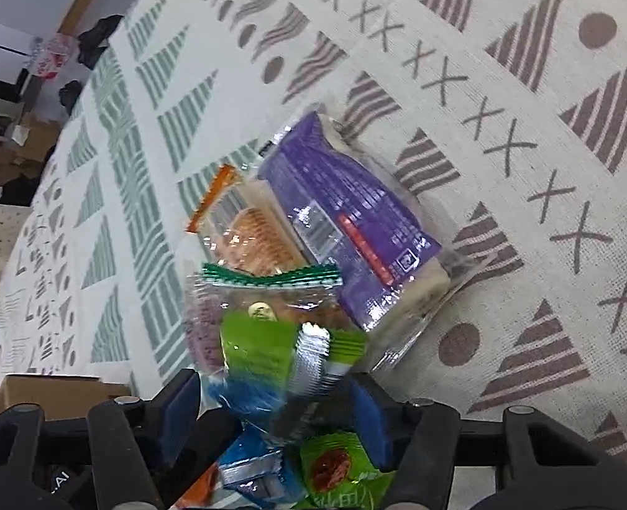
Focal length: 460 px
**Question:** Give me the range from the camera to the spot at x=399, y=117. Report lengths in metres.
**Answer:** 0.201

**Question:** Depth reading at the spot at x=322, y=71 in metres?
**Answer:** 0.236

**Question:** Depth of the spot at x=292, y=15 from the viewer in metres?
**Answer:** 0.258

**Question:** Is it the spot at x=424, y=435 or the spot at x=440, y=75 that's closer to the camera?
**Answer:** spot at x=424, y=435

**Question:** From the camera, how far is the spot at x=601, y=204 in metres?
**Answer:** 0.135

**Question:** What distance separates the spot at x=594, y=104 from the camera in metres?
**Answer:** 0.139

